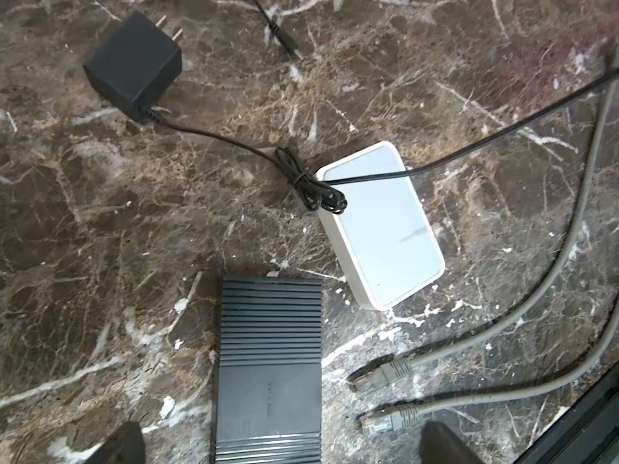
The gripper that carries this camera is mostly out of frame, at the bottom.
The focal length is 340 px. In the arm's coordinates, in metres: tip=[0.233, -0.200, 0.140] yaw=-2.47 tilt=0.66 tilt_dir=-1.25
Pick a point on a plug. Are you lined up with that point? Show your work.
Plug: pixel (134, 65)
Where the gripper would land if it went straight down: (230, 371)
Error right in the picture: about -0.061 m
Error up in the picture: about 0.170 m
Picture right, in the arm's axes = (cos(yaw), sin(yaw)) = (cos(-2.47), sin(-2.47)) = (-0.783, -0.622)
Picture up, in the arm's axes = (-sin(yaw), cos(yaw)) = (0.622, -0.783)
Move = error right * picture right + error up * picture up = -0.061 * (-0.783, -0.622) + 0.170 * (0.622, -0.783) = (0.154, -0.095) m
Target = tip + move = (0.233, -0.200) + (0.154, -0.095) = (0.387, -0.295) m
Distance to move = sqrt(0.154^2 + (-0.095)^2) = 0.181 m
Lined up (within 0.02 m)? 0.181 >= 0.02, so no
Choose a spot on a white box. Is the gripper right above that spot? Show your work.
White box: pixel (382, 239)
Where the gripper would land if it went straight down: (230, 371)
Error right in the picture: about 0.108 m
Error up in the picture: about 0.079 m
Picture right, in the arm's axes = (cos(yaw), sin(yaw)) = (cos(-2.47), sin(-2.47)) = (-0.783, -0.622)
Picture up, in the arm's axes = (-sin(yaw), cos(yaw)) = (0.622, -0.783)
Move = error right * picture right + error up * picture up = 0.108 * (-0.783, -0.622) + 0.079 * (0.622, -0.783) = (-0.035, -0.129) m
Target = tip + move = (0.233, -0.200) + (-0.035, -0.129) = (0.198, -0.329) m
Distance to move = sqrt((-0.035)^2 + (-0.129)^2) = 0.134 m
Lined up (within 0.02 m)? 0.134 >= 0.02, so no
